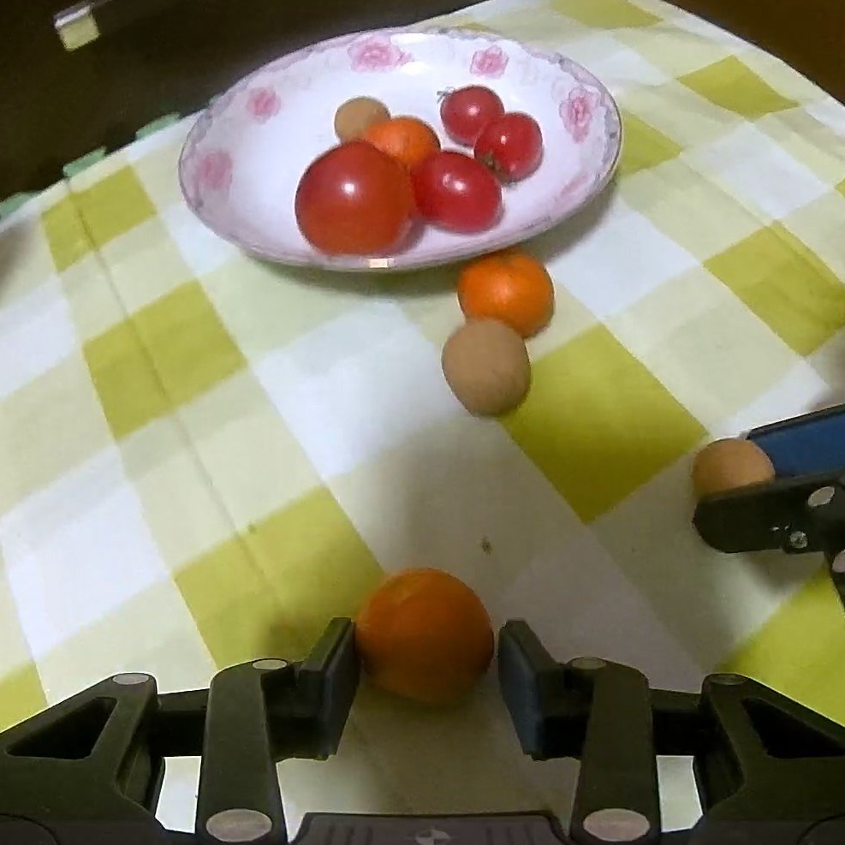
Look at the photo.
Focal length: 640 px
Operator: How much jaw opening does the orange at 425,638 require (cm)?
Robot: Looks like 3.1 cm.
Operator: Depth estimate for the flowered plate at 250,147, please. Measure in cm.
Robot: Looks like 24.7 cm.
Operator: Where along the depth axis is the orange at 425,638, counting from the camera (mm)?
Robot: I'd estimate 135 mm.
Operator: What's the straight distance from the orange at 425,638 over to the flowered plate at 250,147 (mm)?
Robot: Approximately 228 mm.
